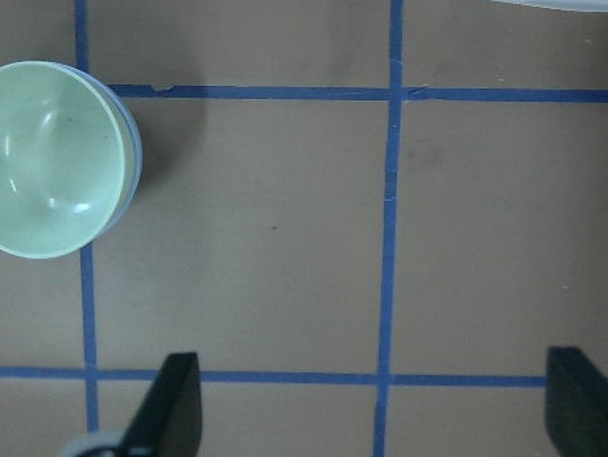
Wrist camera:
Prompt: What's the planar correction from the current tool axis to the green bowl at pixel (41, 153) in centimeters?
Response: 23.6 centimeters left; 1.6 centimeters up

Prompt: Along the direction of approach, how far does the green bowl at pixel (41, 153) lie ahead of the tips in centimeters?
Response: Approx. 32.6 centimeters

